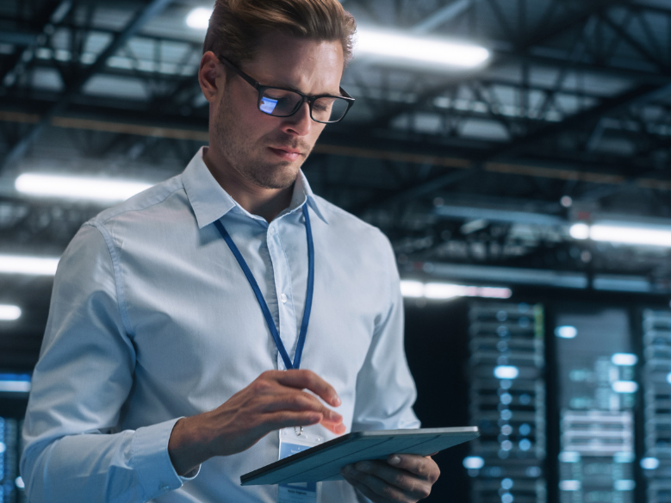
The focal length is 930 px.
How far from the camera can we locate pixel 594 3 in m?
9.77

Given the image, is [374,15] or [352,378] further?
[374,15]

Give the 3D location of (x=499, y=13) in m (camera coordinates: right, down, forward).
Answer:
(1.65, -2.39, 9.40)

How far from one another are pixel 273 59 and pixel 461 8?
325 inches

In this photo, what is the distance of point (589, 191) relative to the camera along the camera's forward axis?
14.4 m

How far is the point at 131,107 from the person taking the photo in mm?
12127

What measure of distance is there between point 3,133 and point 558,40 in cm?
706

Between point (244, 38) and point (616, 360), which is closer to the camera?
point (244, 38)

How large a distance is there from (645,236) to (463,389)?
4.74 meters

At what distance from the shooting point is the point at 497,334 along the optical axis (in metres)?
6.69

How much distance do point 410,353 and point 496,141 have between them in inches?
304

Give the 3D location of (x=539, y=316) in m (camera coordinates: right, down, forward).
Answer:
(1.51, 0.48, 6.82)

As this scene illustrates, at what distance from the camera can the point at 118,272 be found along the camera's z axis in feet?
3.98

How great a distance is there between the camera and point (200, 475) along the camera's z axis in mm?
1231

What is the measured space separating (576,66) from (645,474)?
4251mm

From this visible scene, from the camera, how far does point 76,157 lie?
14061mm

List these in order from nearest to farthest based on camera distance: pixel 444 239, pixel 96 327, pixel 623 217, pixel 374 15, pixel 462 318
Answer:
pixel 96 327
pixel 462 318
pixel 374 15
pixel 623 217
pixel 444 239

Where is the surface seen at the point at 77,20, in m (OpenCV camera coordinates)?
(-2.73, -2.44, 9.94)

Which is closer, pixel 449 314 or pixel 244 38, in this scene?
pixel 244 38

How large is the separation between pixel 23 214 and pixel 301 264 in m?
16.8

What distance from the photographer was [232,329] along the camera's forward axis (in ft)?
4.06

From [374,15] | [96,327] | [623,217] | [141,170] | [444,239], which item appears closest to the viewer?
[96,327]

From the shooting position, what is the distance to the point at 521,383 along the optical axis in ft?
21.8
